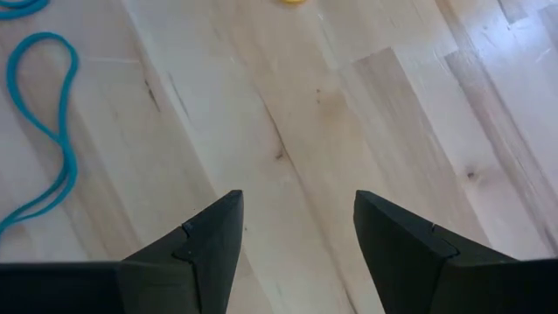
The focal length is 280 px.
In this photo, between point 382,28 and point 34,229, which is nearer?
point 34,229

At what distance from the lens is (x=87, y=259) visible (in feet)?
0.46

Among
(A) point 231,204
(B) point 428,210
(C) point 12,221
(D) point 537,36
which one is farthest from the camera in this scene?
(D) point 537,36

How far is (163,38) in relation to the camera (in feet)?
0.51

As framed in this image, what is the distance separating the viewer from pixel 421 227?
2.94 inches

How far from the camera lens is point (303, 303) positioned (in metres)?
0.15

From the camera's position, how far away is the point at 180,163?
0.495 ft

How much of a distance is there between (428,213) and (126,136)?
0.18m

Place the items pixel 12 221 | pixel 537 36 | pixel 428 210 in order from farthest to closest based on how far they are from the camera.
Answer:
pixel 537 36, pixel 428 210, pixel 12 221

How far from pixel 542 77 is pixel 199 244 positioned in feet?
0.80

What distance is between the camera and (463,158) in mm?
177

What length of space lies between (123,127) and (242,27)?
8.6 cm

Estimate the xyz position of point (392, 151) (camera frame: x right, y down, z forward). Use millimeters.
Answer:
(67, -3, 170)

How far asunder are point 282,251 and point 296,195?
0.103 ft

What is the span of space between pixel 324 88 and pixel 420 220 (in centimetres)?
10.6

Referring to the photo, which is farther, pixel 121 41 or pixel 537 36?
pixel 537 36

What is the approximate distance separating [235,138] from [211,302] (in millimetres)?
99

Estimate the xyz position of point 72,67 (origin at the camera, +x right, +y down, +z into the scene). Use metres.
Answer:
(-0.107, -0.046, 0.146)

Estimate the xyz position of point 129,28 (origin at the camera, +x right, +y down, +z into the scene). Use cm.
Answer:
(-8.2, -7.0, 15.4)

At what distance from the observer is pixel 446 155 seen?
0.575 feet

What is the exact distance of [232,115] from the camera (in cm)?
15.8

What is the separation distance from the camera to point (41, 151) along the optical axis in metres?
0.14

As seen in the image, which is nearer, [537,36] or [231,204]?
[231,204]
